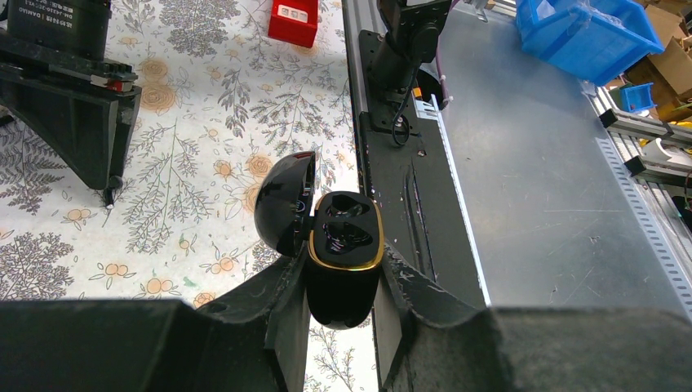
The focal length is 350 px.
Check which of the surface at (249, 295) and the surface at (204, 52) is farther from the camera. Reply in plain English. Of the surface at (249, 295) and the surface at (204, 52), the one sitting further away is the surface at (204, 52).
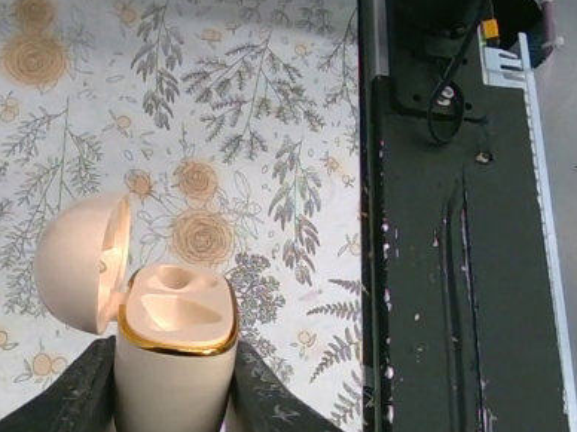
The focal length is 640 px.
Check which of the surface at (394, 272) and the surface at (448, 31) is farther from the camera. Reply in plain English. Of the surface at (394, 272) and the surface at (448, 31), the one sitting further away is the surface at (448, 31).
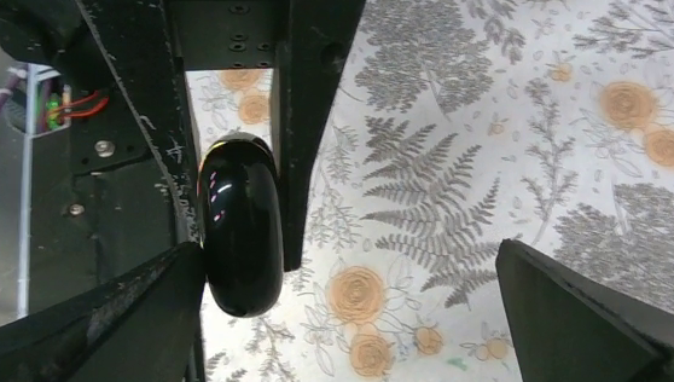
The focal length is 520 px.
Check which of the surface at (237, 368) and the surface at (213, 134) is farther from the camera. Reply in plain English. Of the surface at (237, 368) and the surface at (213, 134), the one sitting further away is the surface at (213, 134).
